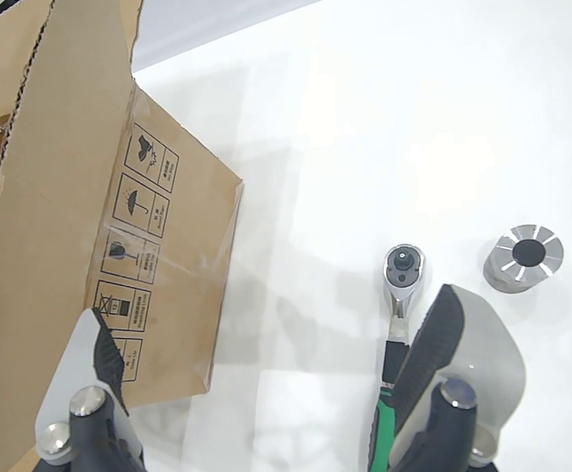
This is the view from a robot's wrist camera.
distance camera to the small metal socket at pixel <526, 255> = 8.2 inches
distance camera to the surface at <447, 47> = 12.7 inches
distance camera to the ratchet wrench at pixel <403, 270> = 10.4 inches
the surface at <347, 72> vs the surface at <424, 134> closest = the surface at <424, 134>
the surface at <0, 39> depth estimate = 13.1 inches
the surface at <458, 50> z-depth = 12.5 inches
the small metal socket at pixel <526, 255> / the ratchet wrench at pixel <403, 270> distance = 3.3 inches
